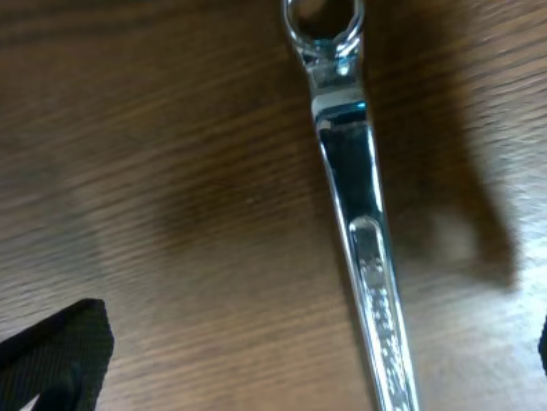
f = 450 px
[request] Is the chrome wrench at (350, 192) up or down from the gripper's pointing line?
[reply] It's up in the gripper's frame.
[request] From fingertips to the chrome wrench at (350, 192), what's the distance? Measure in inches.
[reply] 1.1 inches, roughly.
